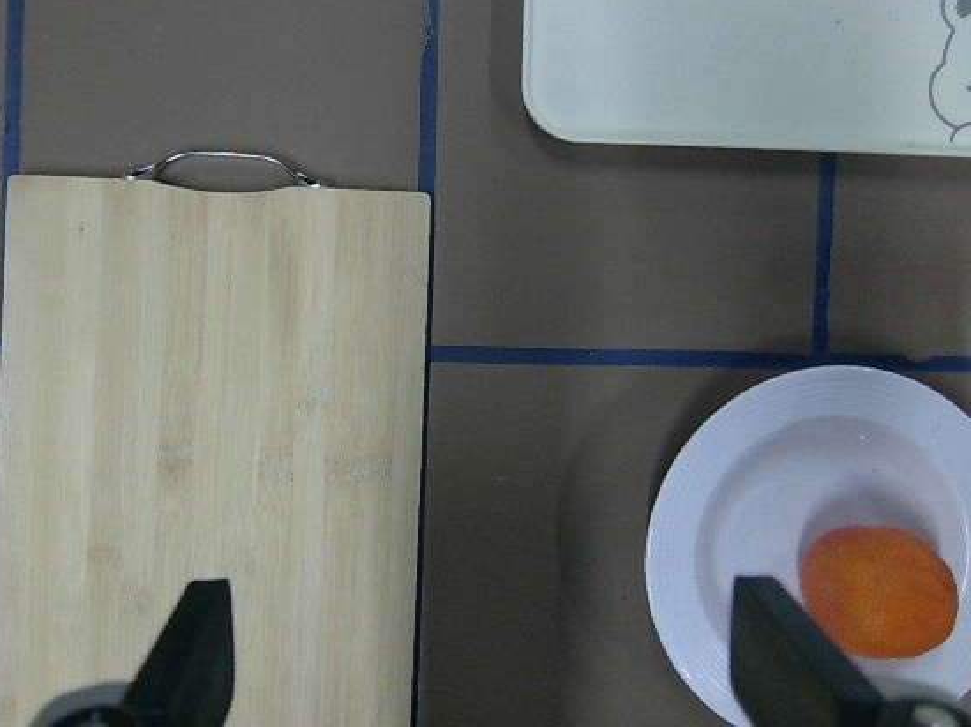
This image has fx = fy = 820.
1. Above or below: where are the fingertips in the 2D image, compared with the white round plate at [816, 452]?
below
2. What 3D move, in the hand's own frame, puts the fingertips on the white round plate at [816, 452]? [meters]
0.228 to the right, 0.063 down, 0.318 forward
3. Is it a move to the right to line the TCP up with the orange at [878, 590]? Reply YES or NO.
YES
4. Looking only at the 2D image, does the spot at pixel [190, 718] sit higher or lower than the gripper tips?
lower
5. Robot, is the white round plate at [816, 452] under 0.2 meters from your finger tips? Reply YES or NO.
NO
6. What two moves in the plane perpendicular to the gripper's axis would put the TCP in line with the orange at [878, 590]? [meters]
0.235 to the right, 0.121 down
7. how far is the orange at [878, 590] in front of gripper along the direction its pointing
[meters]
0.259
